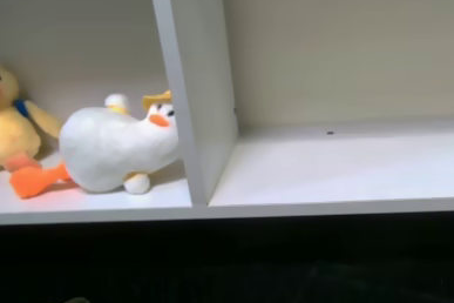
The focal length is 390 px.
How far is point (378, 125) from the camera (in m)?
0.469
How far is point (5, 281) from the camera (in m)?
0.395
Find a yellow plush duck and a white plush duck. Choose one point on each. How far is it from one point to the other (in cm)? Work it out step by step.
Yellow plush duck: pixel (4, 136), depth ≈ 40.9 cm
White plush duck: pixel (119, 147), depth ≈ 33.0 cm
Difference across the image ≈ 15.9 cm
Depth difference = 40.9 − 33.0 = 7.9 cm
Straight-line distance = √(difference across the image² + depth difference²) = √(15.9² + 7.9²) = 17.8 cm
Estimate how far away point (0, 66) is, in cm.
44.0
